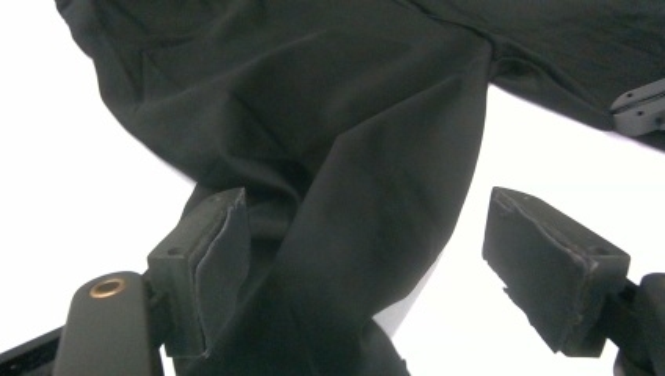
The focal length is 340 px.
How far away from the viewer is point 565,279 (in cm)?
6.7

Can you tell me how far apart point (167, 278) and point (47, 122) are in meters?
0.163

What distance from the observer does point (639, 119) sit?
0.687 ft

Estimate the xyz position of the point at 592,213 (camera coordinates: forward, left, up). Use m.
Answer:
(0.191, -0.147, -0.014)

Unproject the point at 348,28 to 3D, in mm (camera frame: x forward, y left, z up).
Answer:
(246, -12, 116)

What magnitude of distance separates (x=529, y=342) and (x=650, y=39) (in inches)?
11.58

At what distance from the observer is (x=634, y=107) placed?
0.698 feet

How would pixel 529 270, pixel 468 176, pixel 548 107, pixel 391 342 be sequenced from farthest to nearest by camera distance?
1. pixel 548 107
2. pixel 468 176
3. pixel 391 342
4. pixel 529 270

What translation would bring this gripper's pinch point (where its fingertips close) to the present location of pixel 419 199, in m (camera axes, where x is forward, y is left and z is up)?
(0.070, -0.037, 0.001)

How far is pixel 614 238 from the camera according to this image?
0.607 ft

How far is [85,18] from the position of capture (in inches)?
7.96

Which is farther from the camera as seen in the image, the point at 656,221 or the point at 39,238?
the point at 656,221

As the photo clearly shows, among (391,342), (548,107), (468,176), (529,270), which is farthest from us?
(548,107)

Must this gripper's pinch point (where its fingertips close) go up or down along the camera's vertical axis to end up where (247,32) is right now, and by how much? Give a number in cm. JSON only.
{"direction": "up", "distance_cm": 11.5}

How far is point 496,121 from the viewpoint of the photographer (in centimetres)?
21.5

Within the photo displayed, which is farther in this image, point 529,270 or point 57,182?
point 57,182

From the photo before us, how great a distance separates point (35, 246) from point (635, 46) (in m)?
0.423

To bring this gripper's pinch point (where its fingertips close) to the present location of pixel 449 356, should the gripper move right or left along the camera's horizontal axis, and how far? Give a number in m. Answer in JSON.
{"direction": "right", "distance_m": 0.040}

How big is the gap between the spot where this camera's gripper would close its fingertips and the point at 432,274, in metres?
0.070

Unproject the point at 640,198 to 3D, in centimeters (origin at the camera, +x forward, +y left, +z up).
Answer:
(20.1, -18.3, -0.6)

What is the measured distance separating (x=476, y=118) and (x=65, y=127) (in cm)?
23.0

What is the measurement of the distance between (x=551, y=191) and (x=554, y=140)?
4.1cm

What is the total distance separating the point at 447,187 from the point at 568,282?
0.125 metres

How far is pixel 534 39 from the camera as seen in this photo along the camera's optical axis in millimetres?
265

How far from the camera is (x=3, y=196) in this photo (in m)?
0.151

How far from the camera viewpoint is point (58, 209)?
15.1cm
